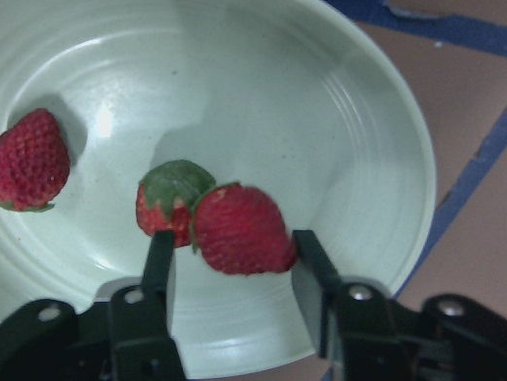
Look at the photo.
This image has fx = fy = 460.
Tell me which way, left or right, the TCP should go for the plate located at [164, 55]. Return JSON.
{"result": "left"}

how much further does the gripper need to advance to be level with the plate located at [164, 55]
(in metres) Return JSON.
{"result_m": 0.008}

